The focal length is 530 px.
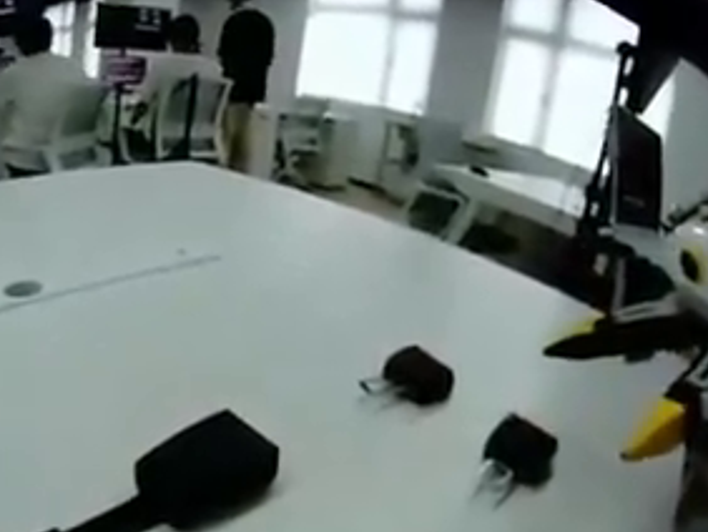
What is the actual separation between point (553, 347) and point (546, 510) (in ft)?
0.40

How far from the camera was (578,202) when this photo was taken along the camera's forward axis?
2.29m

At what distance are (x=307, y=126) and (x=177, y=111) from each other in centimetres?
163.3

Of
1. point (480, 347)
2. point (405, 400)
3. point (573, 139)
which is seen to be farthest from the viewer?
point (573, 139)

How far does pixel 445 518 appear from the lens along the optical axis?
0.30 meters

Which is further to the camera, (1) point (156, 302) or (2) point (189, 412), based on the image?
(1) point (156, 302)

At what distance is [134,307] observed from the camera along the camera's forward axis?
0.47 m

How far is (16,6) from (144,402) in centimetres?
314.8

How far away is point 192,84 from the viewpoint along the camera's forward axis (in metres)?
2.60

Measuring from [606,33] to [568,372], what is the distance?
388.9 cm

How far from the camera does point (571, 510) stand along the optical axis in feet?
1.08

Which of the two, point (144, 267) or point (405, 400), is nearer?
point (405, 400)

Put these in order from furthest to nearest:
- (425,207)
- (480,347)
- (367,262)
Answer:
(425,207) > (367,262) > (480,347)

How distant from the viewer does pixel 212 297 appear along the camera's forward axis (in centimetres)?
52.3

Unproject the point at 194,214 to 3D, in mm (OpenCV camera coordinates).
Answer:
(-245, -85, 805)

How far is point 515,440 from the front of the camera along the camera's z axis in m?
0.35

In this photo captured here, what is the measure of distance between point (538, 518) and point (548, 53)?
4130 millimetres

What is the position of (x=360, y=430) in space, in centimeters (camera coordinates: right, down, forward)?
(0.6, 11.5, 36.5)

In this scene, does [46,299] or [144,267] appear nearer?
[46,299]

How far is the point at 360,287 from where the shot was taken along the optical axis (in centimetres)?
63.0

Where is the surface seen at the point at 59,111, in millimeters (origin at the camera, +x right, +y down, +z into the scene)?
(-1277, -763, 2086)

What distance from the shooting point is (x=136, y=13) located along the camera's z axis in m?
3.06

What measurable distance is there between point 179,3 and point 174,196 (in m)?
5.48
